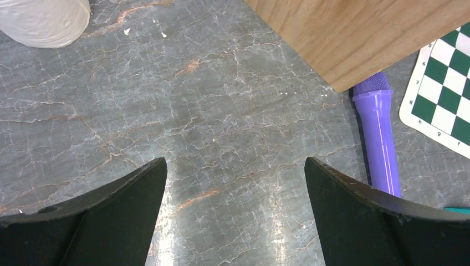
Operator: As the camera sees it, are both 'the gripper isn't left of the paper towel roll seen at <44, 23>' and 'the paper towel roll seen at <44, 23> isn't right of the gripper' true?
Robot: yes
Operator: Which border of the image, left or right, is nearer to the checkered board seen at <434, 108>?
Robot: right
